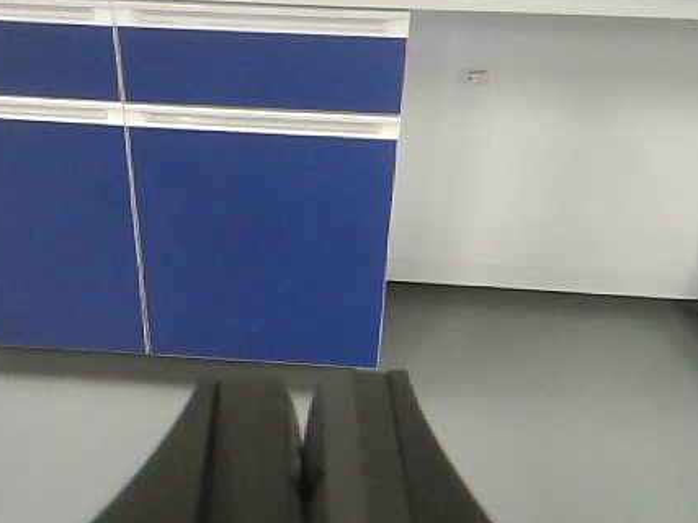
What's the distance from my viewpoint to the floor at x=610, y=445? Give it in feet.
The depth is 4.3 feet.
checking depth order, the point at x=689, y=381 or the point at x=299, y=75 nearer the camera?
It's the point at x=299, y=75.
What's the depth of the point at x=324, y=56 in this frame? Give it in feet.
Approximately 3.4 feet.
